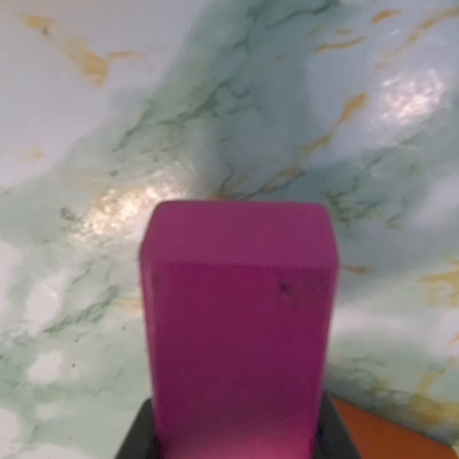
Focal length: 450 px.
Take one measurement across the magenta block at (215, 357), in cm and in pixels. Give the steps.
Real size ≈ 2.7 cm
Endpoints: (149, 356), (324, 359)
Size in the image = √((324 − 149)² + (359 − 356)²) = 175 px
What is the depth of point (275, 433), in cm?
7.6
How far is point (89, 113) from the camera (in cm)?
8.9
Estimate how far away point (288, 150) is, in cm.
8.9
